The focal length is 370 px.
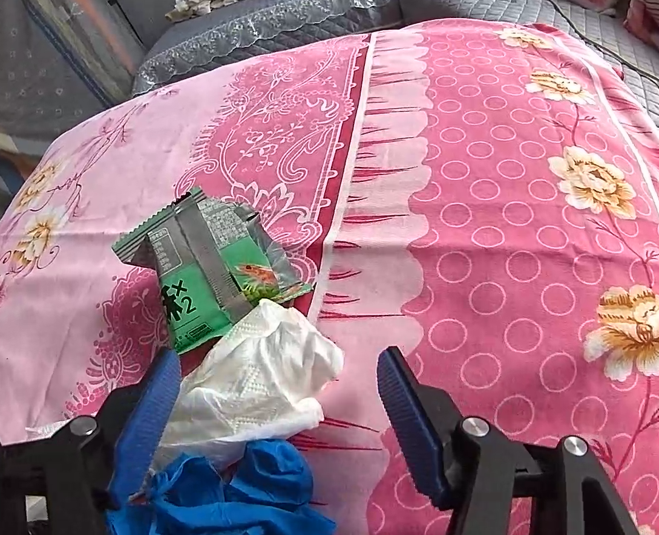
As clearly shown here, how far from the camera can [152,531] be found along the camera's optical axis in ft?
0.304

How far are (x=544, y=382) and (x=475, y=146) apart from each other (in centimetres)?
12.8

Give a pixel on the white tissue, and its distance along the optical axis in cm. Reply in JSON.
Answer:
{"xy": [268, 378], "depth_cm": 11.2}

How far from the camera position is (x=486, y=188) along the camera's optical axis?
0.552ft

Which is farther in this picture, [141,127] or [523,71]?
[141,127]

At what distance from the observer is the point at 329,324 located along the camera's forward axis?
0.159m

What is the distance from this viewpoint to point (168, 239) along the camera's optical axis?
0.159 metres

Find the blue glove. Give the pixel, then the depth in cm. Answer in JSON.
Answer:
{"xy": [219, 517], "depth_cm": 9.5}

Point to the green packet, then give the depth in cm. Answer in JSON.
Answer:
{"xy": [207, 275], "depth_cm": 15.9}

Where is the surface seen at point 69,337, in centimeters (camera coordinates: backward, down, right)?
(-20.1, 4.9, -17.0)

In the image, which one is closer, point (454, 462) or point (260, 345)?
point (454, 462)

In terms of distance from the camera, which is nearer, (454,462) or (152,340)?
(454,462)

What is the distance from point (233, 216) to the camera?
166 mm

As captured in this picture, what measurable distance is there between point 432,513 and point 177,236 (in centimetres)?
15.5

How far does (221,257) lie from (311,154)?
3.95 inches

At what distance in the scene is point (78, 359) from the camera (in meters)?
0.189

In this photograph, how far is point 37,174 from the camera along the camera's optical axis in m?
0.404

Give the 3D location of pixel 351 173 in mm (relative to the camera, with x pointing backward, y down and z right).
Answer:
(-204, -52, 13)

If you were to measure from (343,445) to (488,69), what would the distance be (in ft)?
0.823

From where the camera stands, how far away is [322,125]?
0.239m
